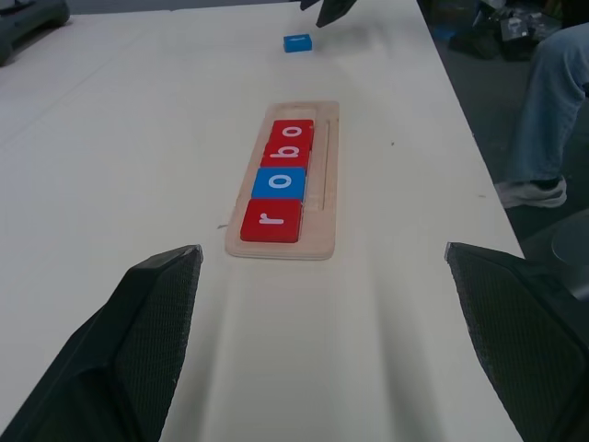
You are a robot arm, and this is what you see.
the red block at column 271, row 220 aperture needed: 3 cm
